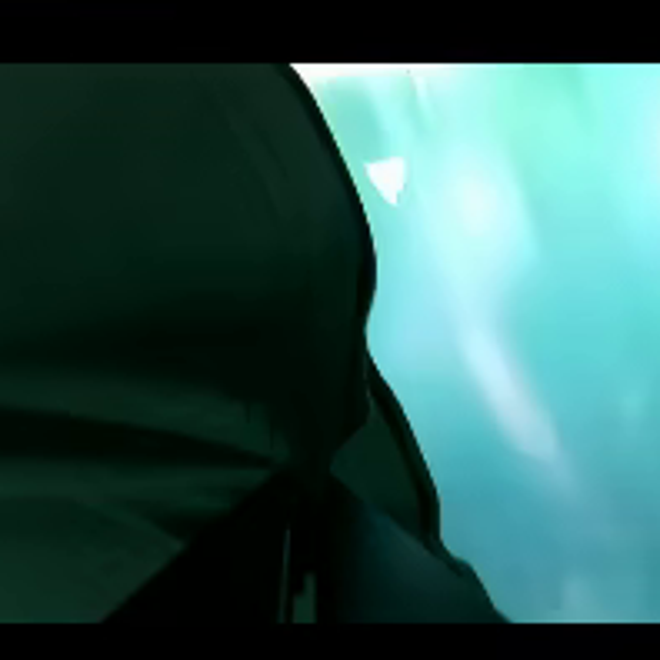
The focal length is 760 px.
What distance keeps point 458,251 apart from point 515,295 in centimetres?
2.0

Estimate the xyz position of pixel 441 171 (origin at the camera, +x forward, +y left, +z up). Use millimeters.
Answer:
(208, -29, 42)

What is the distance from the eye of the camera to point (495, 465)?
240 millimetres

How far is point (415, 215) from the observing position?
0.22 m

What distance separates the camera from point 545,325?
0.721 feet

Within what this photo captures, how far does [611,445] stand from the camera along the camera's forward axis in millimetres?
228

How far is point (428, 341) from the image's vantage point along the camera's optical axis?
231 mm

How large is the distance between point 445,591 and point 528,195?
0.422ft

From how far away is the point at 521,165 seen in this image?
0.20 meters

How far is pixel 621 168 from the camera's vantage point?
197mm

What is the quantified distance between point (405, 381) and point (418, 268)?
0.04m

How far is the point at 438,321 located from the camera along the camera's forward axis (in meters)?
0.23

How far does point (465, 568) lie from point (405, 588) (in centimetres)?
16.3

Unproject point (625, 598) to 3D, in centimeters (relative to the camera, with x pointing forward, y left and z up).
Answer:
(24.8, -9.5, -8.7)

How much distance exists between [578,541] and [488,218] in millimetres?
109

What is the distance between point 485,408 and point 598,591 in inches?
2.96

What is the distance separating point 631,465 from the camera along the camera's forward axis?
22.9 cm

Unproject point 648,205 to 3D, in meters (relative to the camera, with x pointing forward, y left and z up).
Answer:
(0.200, -0.080, 0.031)
